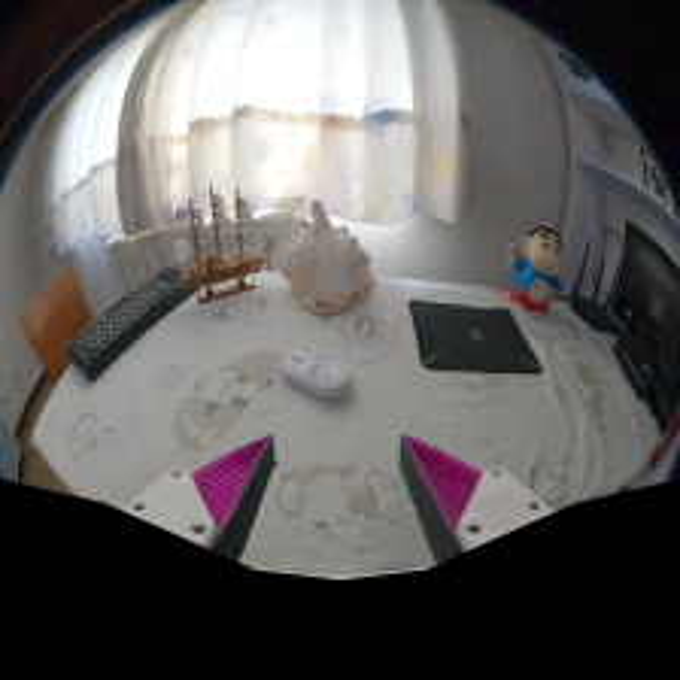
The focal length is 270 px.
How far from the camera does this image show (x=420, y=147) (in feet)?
1.956

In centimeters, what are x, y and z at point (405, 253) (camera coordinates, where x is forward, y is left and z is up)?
(83.0, -21.5, 28.2)

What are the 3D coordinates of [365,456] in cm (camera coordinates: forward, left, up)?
(26.9, -2.8, -12.8)

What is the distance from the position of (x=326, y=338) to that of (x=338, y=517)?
0.279m

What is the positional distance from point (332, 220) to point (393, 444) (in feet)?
2.149

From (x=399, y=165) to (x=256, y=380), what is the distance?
58.5 centimetres

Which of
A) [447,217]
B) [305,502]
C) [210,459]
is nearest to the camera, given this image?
[305,502]

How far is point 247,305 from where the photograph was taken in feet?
1.650

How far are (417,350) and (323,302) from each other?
191mm

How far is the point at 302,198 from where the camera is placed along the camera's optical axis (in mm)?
720

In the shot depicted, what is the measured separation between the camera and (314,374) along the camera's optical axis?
335mm

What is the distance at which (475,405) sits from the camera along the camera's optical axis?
326mm

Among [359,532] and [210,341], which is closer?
[359,532]

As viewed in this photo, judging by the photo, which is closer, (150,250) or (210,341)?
(210,341)

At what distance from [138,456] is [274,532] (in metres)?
0.190

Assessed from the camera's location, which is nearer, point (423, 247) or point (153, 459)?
point (153, 459)

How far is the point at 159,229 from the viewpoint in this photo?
659mm

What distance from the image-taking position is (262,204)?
2.281 ft

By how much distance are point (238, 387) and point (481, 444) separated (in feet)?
1.066

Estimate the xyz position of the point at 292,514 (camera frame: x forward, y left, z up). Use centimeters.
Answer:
(21.1, 4.6, -16.9)

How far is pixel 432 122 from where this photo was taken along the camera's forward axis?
0.531 metres

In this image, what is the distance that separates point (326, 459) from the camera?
0.264 m

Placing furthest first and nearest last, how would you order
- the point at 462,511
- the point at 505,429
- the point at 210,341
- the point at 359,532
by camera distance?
1. the point at 210,341
2. the point at 505,429
3. the point at 359,532
4. the point at 462,511
